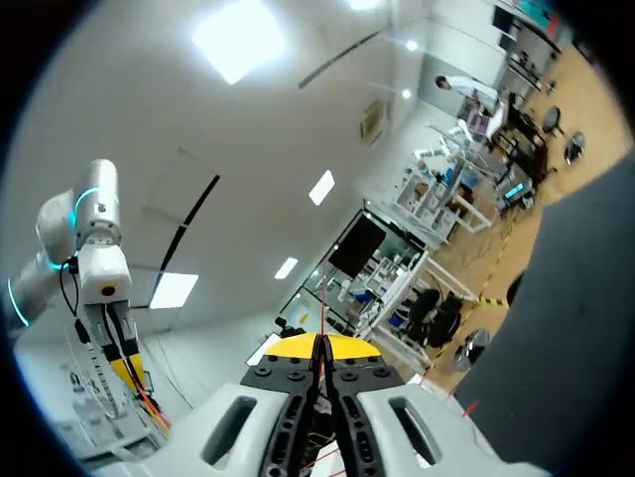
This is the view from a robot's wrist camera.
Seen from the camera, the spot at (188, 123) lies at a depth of 1.14 metres.
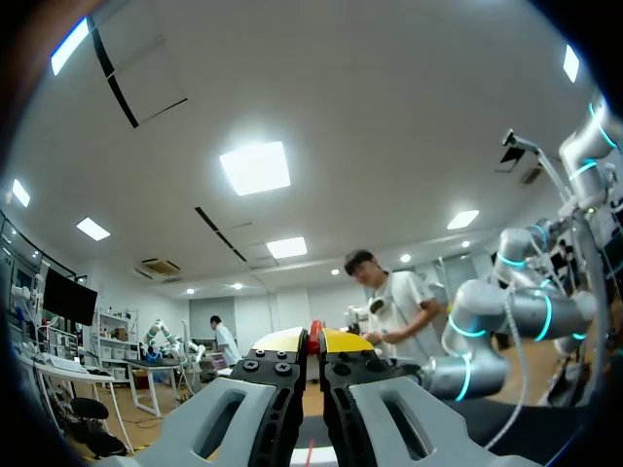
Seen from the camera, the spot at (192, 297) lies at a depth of 4.87 metres.
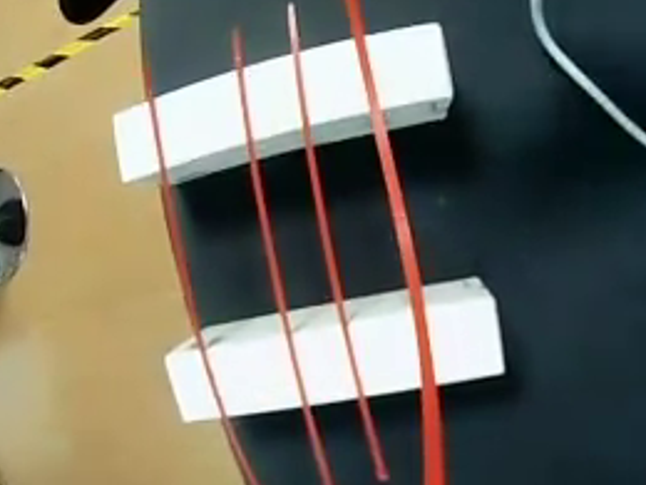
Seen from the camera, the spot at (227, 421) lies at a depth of 0.43 metres.
